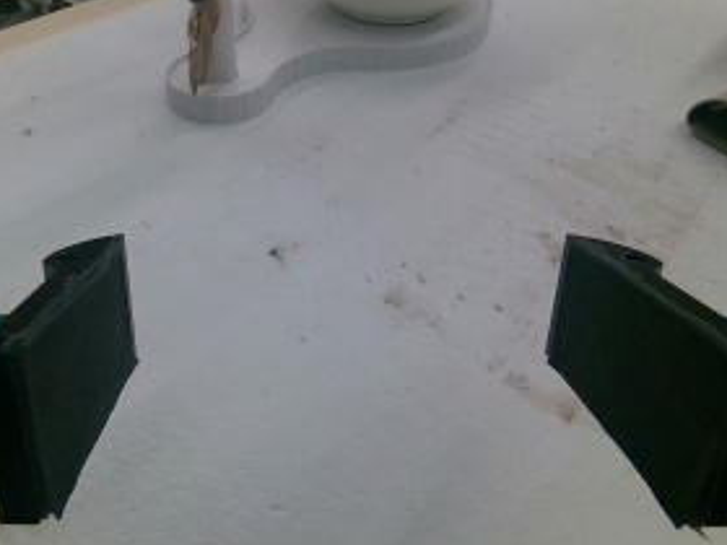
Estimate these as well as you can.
Question: Give the depth of the surface at <658, 53> relative to the camera. Reply in plain English.
Answer: Roughly 38.7 cm from the viewpoint.

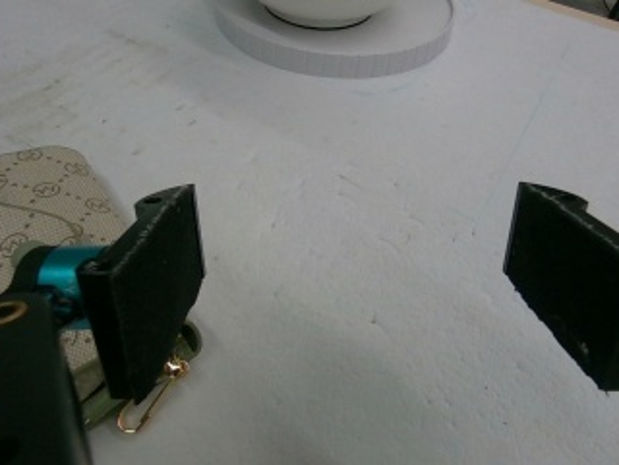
Question: Give the depth of the surface at <294, 45> relative to the camera. Reply in plain English.
Answer: Roughly 24.6 cm from the viewpoint.

